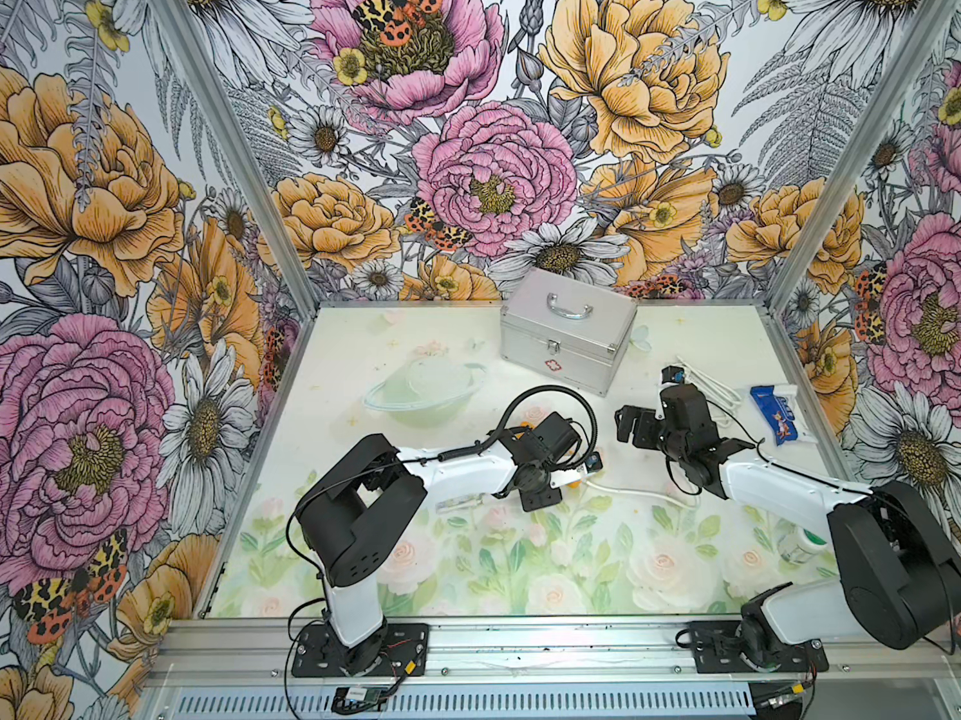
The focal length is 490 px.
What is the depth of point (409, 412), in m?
1.052
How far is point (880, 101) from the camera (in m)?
0.874
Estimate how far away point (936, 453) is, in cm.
79.7
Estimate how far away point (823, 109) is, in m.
0.908
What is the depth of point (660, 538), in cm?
86.9
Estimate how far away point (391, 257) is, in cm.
116.9
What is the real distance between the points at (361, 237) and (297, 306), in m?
0.268
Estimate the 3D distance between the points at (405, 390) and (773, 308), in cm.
94.6
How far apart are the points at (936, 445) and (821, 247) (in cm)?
48.9
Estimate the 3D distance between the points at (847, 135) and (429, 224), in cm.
86.1
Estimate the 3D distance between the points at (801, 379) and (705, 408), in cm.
58.4
